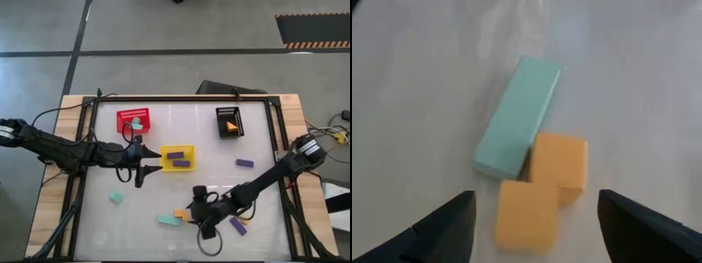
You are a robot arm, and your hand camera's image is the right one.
What is the remaining forward travel for the fingers to reach the long teal-green rectangular bar at pixel [518, 116]? In cm, please. Reply in plain English. -> Only counting the approach direction, the long teal-green rectangular bar at pixel [518, 116] is forward of the fingertip plane by 7.6 centimetres.
In the wrist camera's image, what's the vertical gap between the long teal-green rectangular bar at pixel [518, 116] and the gripper's pointing direction? In cm, please. Reply in plain English. -> Aligning the fingers with the long teal-green rectangular bar at pixel [518, 116], as seen in the wrist camera, takes a vertical move of 1.7 centimetres up.
Estimate how far the long teal-green rectangular bar at pixel [518, 116] sits to the left or right of the gripper tips. In cm, please. Reply in plain English. -> Seen from the wrist camera, the long teal-green rectangular bar at pixel [518, 116] is offset from the fingertips by 1.0 centimetres to the left.
